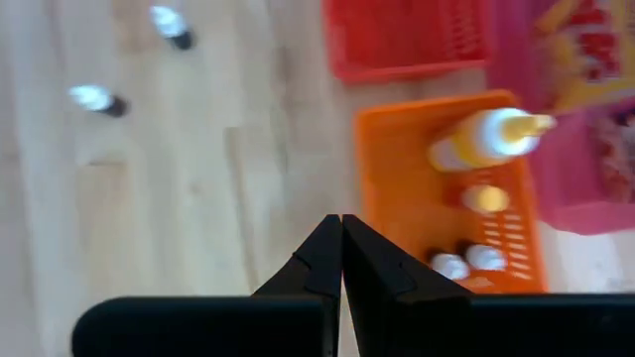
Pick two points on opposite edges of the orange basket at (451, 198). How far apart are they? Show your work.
Physical span ~ 11.4 cm
Edges: (364, 212), (532, 189)
Span in pixels = sqrt((532 - 364)**2 + (212 - 189)**2) = 170 px
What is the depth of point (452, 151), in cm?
21.9
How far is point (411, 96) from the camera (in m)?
0.279
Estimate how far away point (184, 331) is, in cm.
3.4
